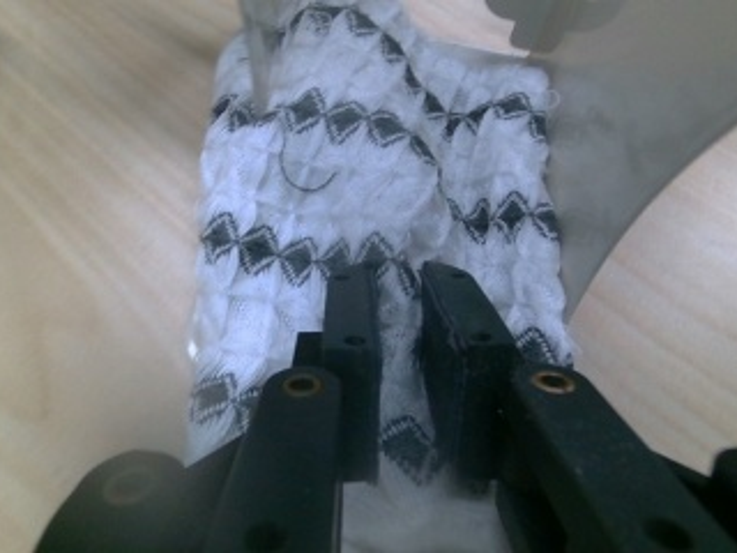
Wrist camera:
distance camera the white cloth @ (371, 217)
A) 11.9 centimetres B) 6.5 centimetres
A
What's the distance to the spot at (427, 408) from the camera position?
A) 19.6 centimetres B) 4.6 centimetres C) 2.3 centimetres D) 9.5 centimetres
D
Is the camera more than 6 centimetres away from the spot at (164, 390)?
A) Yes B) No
A
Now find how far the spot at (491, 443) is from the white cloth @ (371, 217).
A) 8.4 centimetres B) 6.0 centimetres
B
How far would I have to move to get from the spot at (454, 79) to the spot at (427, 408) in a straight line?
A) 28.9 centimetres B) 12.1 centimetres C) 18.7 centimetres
B
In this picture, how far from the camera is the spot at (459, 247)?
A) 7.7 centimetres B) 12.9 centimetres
B
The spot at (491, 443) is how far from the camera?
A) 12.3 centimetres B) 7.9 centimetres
B
